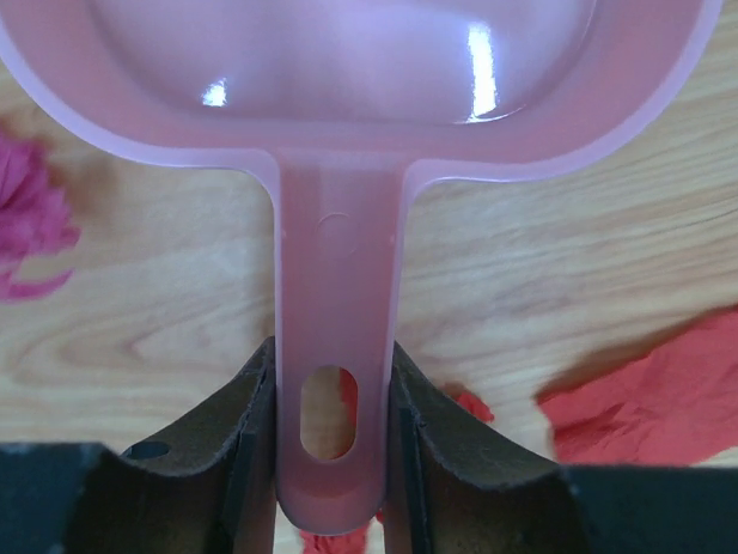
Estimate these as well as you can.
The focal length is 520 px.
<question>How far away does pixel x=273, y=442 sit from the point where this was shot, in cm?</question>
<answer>The camera is 9.7 cm from pixel x=273, y=442.</answer>
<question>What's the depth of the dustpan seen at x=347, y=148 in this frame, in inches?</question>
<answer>4.5 in.</answer>
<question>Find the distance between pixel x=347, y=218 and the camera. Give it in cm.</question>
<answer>Approximately 11.1 cm.</answer>
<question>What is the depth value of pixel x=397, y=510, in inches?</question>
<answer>The depth is 3.4 in.</answer>
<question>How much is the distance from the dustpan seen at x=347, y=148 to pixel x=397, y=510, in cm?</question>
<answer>About 7.4 cm apart.</answer>
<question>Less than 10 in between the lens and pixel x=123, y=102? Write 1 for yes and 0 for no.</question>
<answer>1</answer>
